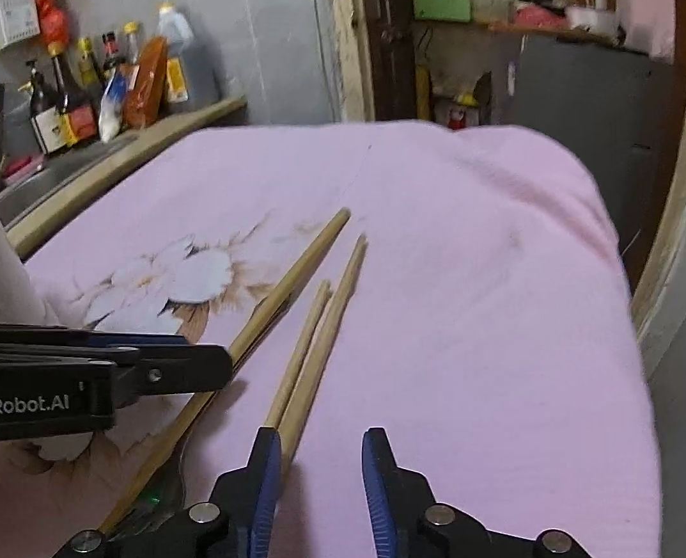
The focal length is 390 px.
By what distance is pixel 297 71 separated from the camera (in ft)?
2.320

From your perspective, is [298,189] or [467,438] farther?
[298,189]

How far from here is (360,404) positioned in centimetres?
15.0

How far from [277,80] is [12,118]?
0.662 meters

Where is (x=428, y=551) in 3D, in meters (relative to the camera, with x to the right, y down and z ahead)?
(0.018, 0.054, 0.064)

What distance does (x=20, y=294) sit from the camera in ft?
0.548

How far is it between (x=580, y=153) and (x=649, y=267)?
0.384 metres

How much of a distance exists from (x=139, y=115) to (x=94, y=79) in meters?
0.213

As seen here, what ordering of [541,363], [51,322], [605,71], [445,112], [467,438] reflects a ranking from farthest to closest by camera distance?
[445,112]
[605,71]
[51,322]
[541,363]
[467,438]

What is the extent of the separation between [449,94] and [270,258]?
6.174 ft

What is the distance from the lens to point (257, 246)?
0.252 metres

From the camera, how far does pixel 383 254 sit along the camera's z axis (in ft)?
0.759

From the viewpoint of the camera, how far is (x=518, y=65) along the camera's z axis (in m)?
0.866

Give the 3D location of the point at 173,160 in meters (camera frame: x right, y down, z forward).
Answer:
(-0.196, -0.147, 0.423)

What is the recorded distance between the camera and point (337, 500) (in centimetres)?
11.8

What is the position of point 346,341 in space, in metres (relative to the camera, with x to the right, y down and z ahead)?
(0.002, 0.029, 0.180)

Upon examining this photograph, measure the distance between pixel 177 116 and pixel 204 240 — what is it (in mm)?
575

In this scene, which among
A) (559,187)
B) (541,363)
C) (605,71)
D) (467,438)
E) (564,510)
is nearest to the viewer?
(564,510)

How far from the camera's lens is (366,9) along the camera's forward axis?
651 mm

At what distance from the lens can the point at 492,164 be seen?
0.981 ft

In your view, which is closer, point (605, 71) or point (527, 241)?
point (527, 241)

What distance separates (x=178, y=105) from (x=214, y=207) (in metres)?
0.547

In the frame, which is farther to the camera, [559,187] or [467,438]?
[559,187]
